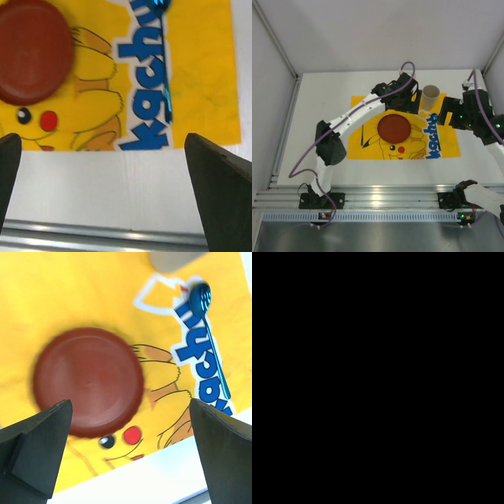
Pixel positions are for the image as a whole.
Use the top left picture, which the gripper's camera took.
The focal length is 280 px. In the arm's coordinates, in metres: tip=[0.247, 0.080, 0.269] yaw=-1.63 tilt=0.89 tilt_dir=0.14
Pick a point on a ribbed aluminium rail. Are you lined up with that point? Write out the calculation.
Ribbed aluminium rail: at (95, 239)
Where the gripper would land, going straight down: (147, 112)
Offset right in the image ≈ -0.082 m
Offset up in the image ≈ -0.203 m
Image right, in the arm's axes = (cos(yaw), sin(yaw)) = (cos(-1.63), sin(-1.63)) = (-0.059, -0.998)
Image up, in the arm's axes = (-sin(yaw), cos(yaw)) = (0.998, -0.059)
Move = offset right × image right + offset up × image up = -0.082 × (-0.059, -0.998) + (-0.203) × (0.998, -0.059) = (-0.198, 0.094) m
Goal = tip + move = (0.247, 0.080) + (-0.198, 0.094) = (0.049, 0.174) m
Length of the move = √((-0.198)² + 0.094²) = 0.219 m
Lined up (within 0.02 m)? 0.219 ≥ 0.02, so no
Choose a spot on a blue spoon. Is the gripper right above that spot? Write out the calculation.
Blue spoon: at (164, 55)
Where the gripper would land, going straight down: (147, 112)
Offset right in the image ≈ 0.023 m
Offset up in the image ≈ 0.081 m
Image right, in the arm's axes = (cos(yaw), sin(yaw)) = (cos(-1.63), sin(-1.63)) = (-0.059, -0.998)
Image up, in the arm's axes = (-sin(yaw), cos(yaw)) = (0.998, -0.059)
Move = offset right × image right + offset up × image up = 0.023 × (-0.059, -0.998) + 0.081 × (0.998, -0.059) = (0.079, -0.028) m
Goal = tip + move = (0.247, 0.080) + (0.079, -0.028) = (0.326, 0.052) m
Length of the move = √(0.079² + (-0.028)²) = 0.084 m
Lined up (within 0.02 m)? 0.084 ≥ 0.02, so no
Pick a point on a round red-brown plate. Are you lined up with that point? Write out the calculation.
Round red-brown plate: at (26, 60)
Where the gripper would land, going straight down: (147, 112)
Offset right in the image ≈ -0.197 m
Offset up in the image ≈ 0.080 m
Image right, in the arm's axes = (cos(yaw), sin(yaw)) = (cos(-1.63), sin(-1.63)) = (-0.059, -0.998)
Image up, in the arm's axes = (-sin(yaw), cos(yaw)) = (0.998, -0.059)
Move = offset right × image right + offset up × image up = -0.197 × (-0.059, -0.998) + 0.080 × (0.998, -0.059) = (0.091, 0.192) m
Goal = tip + move = (0.247, 0.080) + (0.091, 0.192) = (0.338, 0.272) m
Length of the move = √(0.091² + 0.192²) = 0.212 m
Lined up (within 0.02 m)? 0.212 ≥ 0.02, so no
